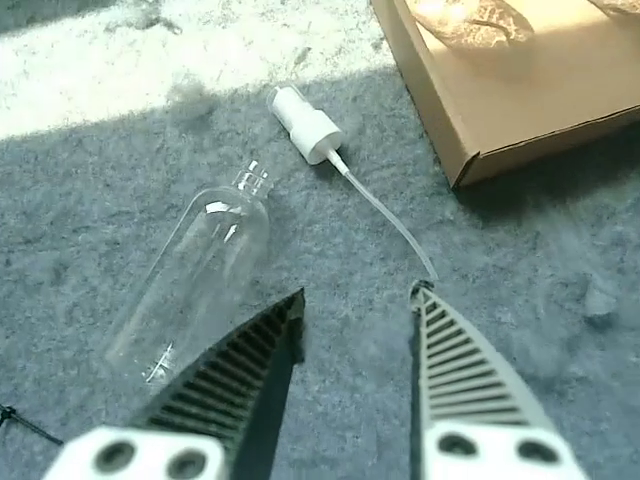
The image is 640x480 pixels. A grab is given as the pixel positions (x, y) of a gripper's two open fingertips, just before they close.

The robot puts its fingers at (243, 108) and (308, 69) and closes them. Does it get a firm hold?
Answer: No

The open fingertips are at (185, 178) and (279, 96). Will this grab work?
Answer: No

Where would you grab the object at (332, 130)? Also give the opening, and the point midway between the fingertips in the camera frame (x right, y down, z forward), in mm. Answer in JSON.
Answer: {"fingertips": [[274, 190], [373, 109]], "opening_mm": 66, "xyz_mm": [2, -46, 232]}

